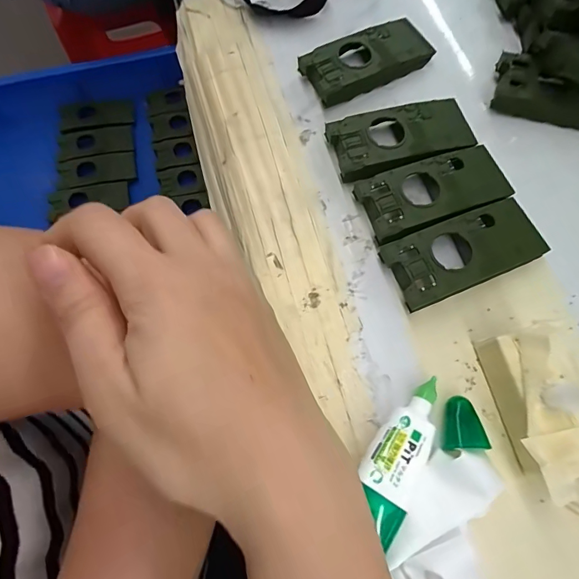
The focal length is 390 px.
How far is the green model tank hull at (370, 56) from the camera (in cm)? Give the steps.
Edges: (311, 83), (422, 35)
Physical size ≈ 10.0 cm
Apparent size = √((422 - 311)² + (83 - 35)²) = 121 px
Distance = focal length × physical size / apparent size = 390 × 10.0 / 121 = 32.2 cm
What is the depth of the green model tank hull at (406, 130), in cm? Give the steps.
Edges: (336, 155), (463, 115)
Physical size ≈ 10.1 cm
Apparent size = √((463 - 336)² + (155 - 115)²) = 133 px
Distance = focal length × physical size / apparent size = 390 × 10.1 / 133 = 29.6 cm
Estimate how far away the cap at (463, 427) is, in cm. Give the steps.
Edges: (460, 395), (460, 450)
Physical size ≈ 3.2 cm
Apparent size = 450 - 395 = 55 px
Distance = focal length × physical size / apparent size = 390 × 3.2 / 55 = 22.7 cm
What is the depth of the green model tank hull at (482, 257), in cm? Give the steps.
Edges: (395, 279), (532, 224)
Physical size ≈ 9.9 cm
Apparent size = √((532 - 395)² + (279 - 224)²) = 148 px
Distance = focal length × physical size / apparent size = 390 × 9.9 / 148 = 26.1 cm
